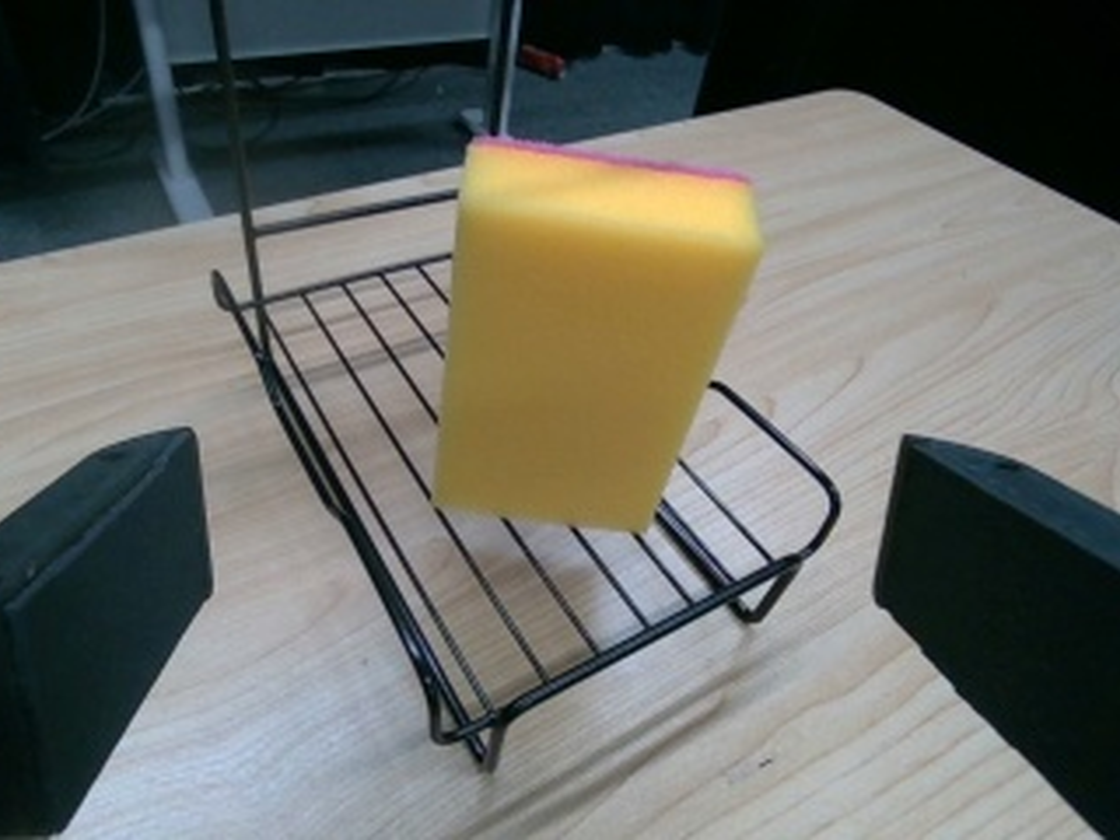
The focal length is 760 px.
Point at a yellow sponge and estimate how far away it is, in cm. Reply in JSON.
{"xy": [607, 243], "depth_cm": 16.7}
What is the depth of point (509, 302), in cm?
18.0
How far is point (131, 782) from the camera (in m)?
0.211
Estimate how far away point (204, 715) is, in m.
0.225
